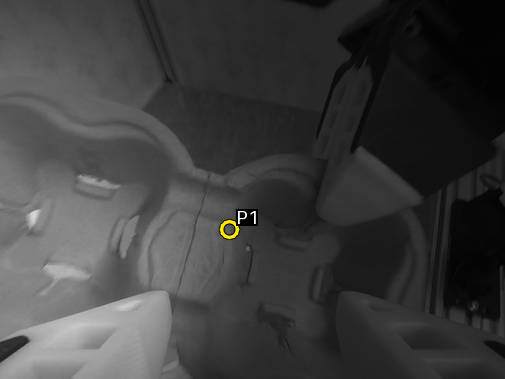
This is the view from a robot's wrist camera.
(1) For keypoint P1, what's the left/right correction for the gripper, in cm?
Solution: 1.0 to the left
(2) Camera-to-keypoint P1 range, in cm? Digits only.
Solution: 13.1
